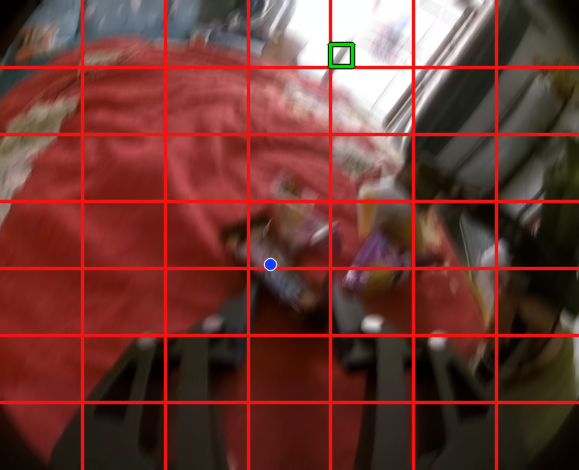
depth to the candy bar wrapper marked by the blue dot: 11.6 centimetres
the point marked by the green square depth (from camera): 171.7 centimetres
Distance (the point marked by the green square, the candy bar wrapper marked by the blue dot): 247.1 centimetres
